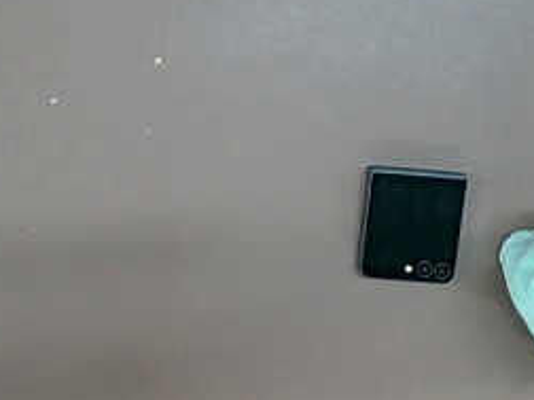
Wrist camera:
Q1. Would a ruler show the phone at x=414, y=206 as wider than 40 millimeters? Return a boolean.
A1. true

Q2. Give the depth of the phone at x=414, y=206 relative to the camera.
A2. Depth: 61.3 centimeters.

